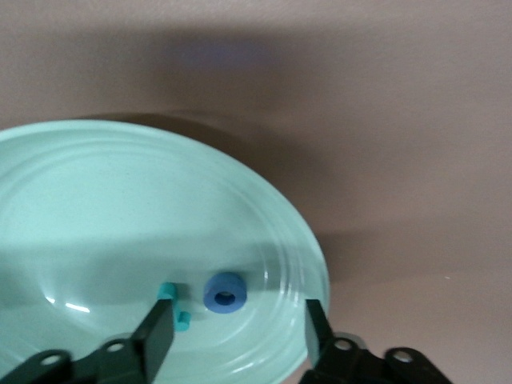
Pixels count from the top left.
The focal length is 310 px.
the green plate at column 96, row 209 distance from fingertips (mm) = 89
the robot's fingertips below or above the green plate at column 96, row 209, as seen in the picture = below
